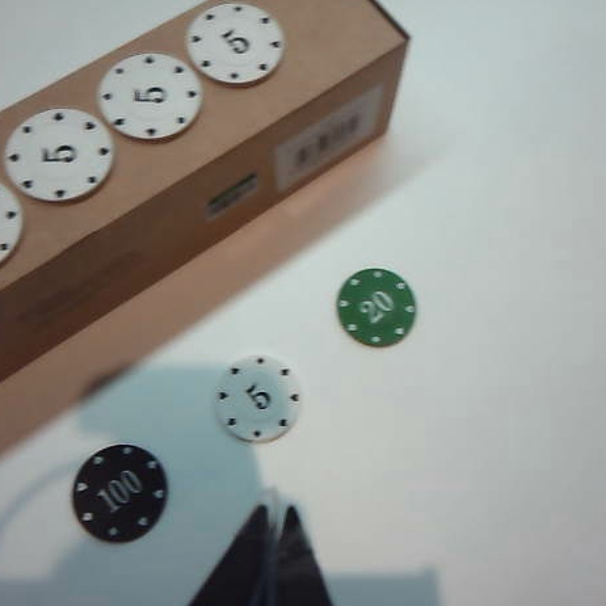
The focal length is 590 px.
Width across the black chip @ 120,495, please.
0.039 meters.

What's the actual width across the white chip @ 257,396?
0.038 meters.

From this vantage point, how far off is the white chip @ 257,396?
0.269 meters.

